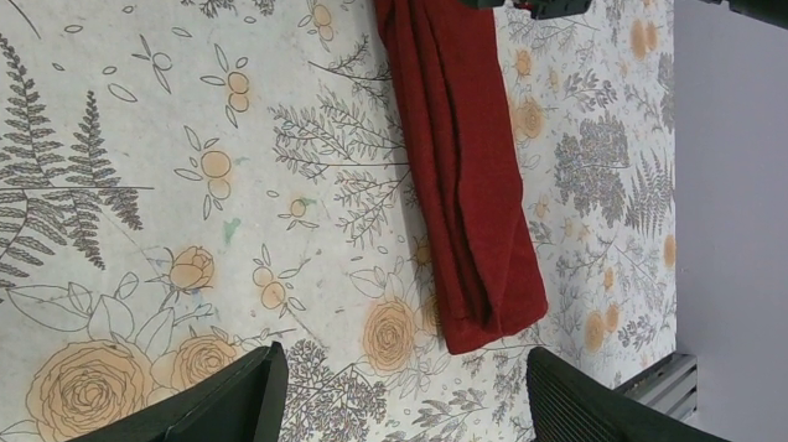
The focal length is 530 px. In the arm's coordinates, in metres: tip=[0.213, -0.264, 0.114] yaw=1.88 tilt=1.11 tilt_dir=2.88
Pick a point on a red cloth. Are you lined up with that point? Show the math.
Red cloth: at (439, 35)
Spot straight below the gripper: (217, 327)
Offset right in the image ≈ 0.110 m
Offset up in the image ≈ 0.147 m
Image right, in the arm's axes = (cos(yaw), sin(yaw)) = (cos(1.88), sin(1.88)) = (-0.304, 0.953)
Image up, in the arm's axes = (-sin(yaw), cos(yaw)) = (-0.953, -0.304)
Move = offset right × image right + offset up × image up = 0.110 × (-0.304, 0.953) + 0.147 × (-0.953, -0.304) = (-0.174, 0.060) m
New position = tip + move = (0.213, -0.264) + (-0.174, 0.060) = (0.039, -0.204) m
Length of the move = √((-0.174)² + 0.060²) = 0.184 m
Lined up (within 0.02 m)? 0.184 ≥ 0.02, so no
